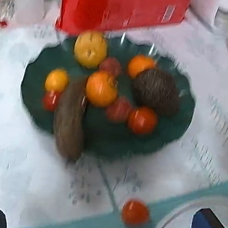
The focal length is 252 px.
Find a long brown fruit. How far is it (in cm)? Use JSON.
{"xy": [69, 121], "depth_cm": 25.8}
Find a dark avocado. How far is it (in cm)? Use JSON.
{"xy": [157, 91], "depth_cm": 29.6}
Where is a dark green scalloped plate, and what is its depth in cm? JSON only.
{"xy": [36, 79], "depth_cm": 33.8}
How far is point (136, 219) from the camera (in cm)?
24.0
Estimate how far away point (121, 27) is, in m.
0.442
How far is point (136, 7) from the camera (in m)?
0.406
